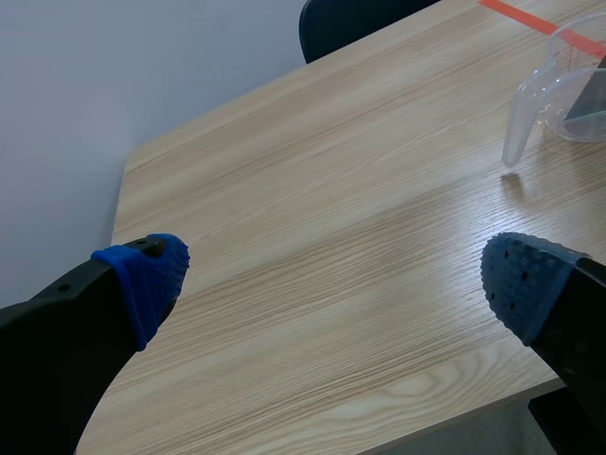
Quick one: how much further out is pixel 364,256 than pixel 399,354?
68mm

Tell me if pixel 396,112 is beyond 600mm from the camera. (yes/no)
no

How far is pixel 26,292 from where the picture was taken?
528mm

